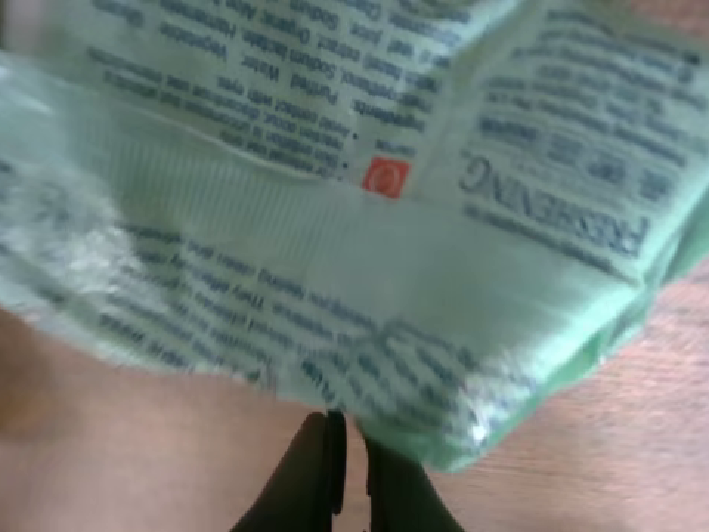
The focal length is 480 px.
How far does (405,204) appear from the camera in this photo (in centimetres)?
8.9

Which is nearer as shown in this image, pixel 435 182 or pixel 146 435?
pixel 435 182

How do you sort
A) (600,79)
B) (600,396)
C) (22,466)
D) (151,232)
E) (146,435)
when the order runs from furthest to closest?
(22,466), (146,435), (600,396), (151,232), (600,79)

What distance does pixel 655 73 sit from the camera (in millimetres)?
72

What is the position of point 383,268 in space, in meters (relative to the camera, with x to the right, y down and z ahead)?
(0.006, 0.000, 0.094)

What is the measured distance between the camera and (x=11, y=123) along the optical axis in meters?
0.09

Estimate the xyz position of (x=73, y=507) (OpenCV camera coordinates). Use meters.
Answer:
(-0.123, 0.106, 0.205)

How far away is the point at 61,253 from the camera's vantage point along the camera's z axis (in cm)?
10.1

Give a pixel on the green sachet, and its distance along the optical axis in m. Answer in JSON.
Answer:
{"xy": [319, 194], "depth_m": 0.090}

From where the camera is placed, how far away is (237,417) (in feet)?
0.48

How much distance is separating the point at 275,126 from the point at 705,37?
6.8cm

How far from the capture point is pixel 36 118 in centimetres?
8.6

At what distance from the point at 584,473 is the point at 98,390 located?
149 millimetres

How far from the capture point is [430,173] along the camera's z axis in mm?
86

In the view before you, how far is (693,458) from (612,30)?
11.8 centimetres

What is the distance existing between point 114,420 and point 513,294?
13.6cm

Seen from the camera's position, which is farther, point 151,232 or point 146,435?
point 146,435

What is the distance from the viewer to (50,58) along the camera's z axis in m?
0.08
